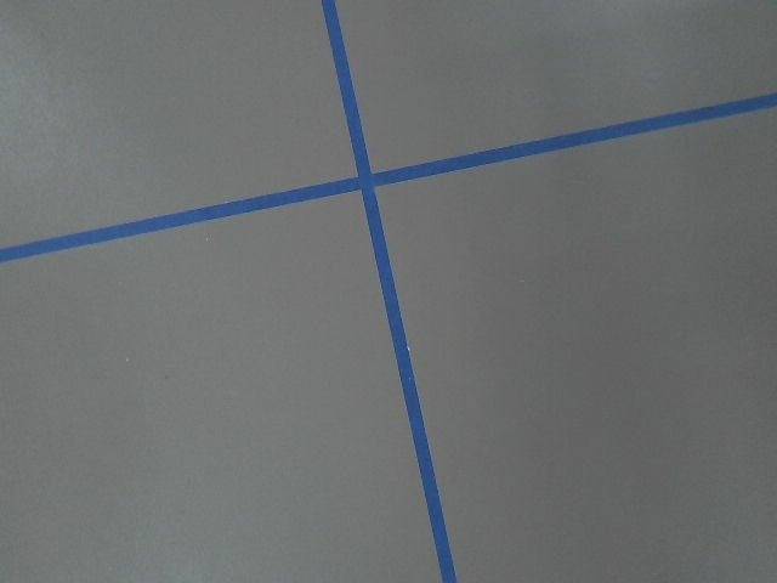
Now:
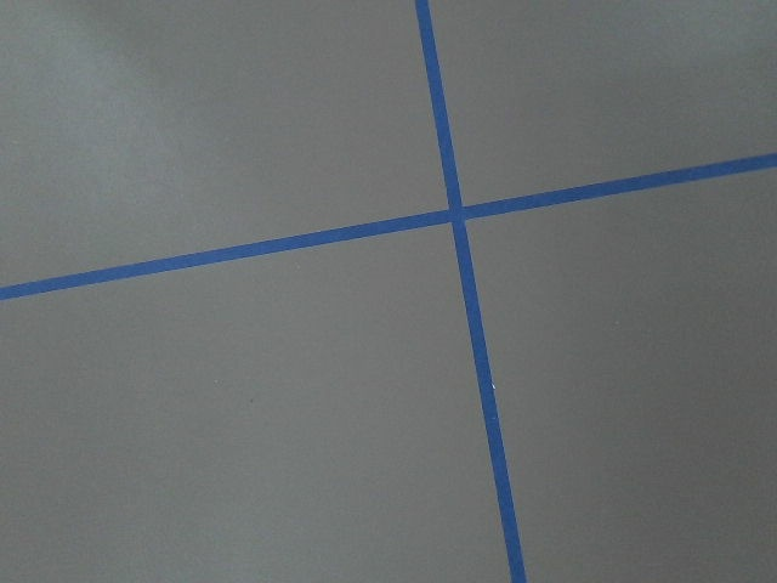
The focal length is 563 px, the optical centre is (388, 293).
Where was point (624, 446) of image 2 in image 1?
[532, 398]
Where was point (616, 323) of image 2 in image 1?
[521, 282]
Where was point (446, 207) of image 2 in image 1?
[355, 174]
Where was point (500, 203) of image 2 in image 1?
[408, 169]
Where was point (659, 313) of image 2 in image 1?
[561, 271]
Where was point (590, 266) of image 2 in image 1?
[496, 229]
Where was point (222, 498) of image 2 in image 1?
[142, 479]
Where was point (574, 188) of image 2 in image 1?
[479, 153]
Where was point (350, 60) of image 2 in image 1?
[249, 24]
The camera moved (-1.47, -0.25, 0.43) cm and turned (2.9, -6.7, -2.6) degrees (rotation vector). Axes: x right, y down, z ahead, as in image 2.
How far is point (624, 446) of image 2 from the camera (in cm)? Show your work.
Same point in image 1: (532, 398)
Lens distortion: small
Corrected for the turn = (532, 398) rotated by (-2.9, 6.7, 2.6) degrees = (601, 441)
Shift in x = 601 - 624 = -23 px
Pixels from centre = 601 - 388 = 213 px
Depth = (focal length * move right - pixels from centre * move ahead) / shift = (563 * (-1.47) - 213 * 0.43) / (-23) = (-827.61 - 91.59) / (-23) = -919.2 / (-23) = 40.0 cm
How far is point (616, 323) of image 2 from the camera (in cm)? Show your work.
Same point in image 1: (521, 282)
Lens distortion: small
Corrected for the turn = (521, 282) rotated by (-2.9, 6.7, 2.6) degrees = (593, 318)
Shift in x = 593 - 616 = -23 px
Pixels from centre = 593 - 388 = 205 px
Depth = (focal length * move right - pixels from centre * move ahead) / shift = (563 * (-1.47) - 205 * 0.43) / (-23) = (-827.61 - 88.15) / (-23) = -915.76 / (-23) = 39.8 cm
